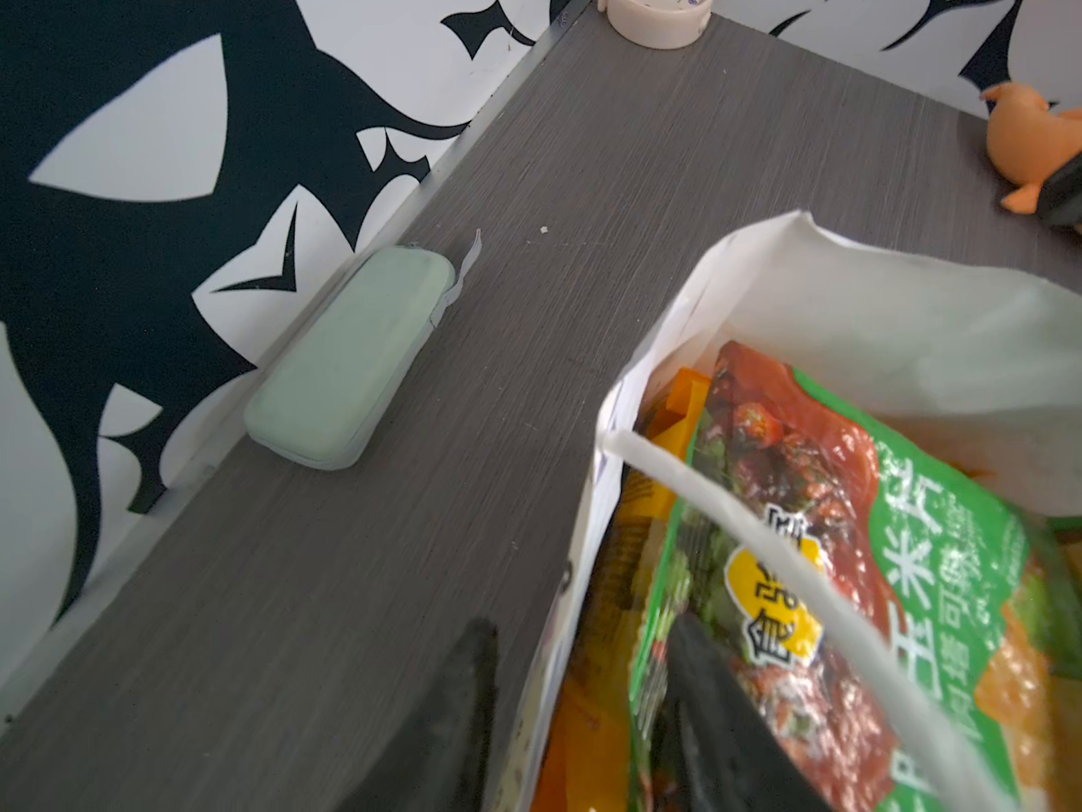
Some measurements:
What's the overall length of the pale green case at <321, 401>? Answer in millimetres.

Around 169 millimetres, longest side.

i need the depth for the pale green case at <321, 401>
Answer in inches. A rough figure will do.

Estimated at 12 inches.

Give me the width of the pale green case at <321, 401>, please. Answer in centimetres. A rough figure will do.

I'd estimate 7 centimetres.

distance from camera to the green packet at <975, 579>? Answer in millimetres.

126 millimetres from the camera.

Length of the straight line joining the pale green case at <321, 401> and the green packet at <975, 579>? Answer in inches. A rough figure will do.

Somewhere around 13 inches.

